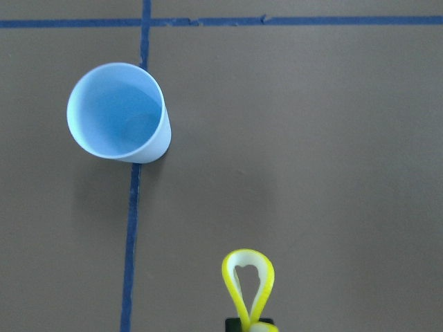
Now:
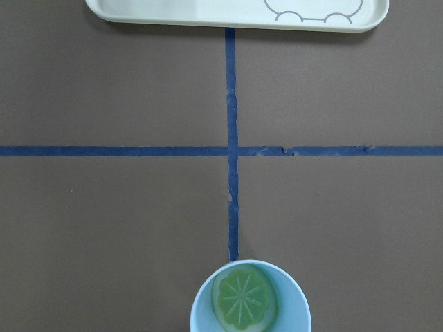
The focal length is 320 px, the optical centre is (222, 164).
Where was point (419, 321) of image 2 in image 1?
[300, 162]
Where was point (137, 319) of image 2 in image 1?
[56, 156]
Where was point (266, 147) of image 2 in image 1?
[175, 19]
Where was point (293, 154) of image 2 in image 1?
[198, 24]
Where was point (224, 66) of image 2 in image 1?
out of view
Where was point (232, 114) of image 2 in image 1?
out of view
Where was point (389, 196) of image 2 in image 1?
[280, 59]
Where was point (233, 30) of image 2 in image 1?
out of view
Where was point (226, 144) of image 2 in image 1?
[140, 16]
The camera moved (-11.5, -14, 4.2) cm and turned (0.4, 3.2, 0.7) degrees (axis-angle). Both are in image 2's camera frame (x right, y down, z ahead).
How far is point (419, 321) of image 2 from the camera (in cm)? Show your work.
Match in image 1: (300, 162)
Lens distortion: small
With the camera's turn undone = (300, 162) rotated by (-0.4, -3.2, -0.7) degrees = (281, 163)
Disparity in y = 163 - 321 = -158 px
Pixels from centre = 163 - 164 = -1 px
Depth = (focal length * move down - pixels from centre * move ahead) / disparity = (320 * (-14) - (-1) * 4.2) / (-158) = (-4480 - (-4.2)) / (-158) = -4475.8 / (-158) = 28.3 cm
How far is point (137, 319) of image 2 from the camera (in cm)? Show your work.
Match in image 1: (56, 156)
Lens distortion: small
With the camera's turn undone = (56, 156) rotated by (-0.4, -3.2, -0.7) degrees = (33, 160)
Disparity in y = 160 - 319 = -159 px
Pixels from centre = 160 - 164 = -4 px
Depth = (focal length * move down - pixels from centre * move ahead) / disparity = (320 * (-14) - (-4) * 4.2) / (-159) = (-4480 - (-16.8)) / (-159) = -4463.2 / (-159) = 28.1 cm
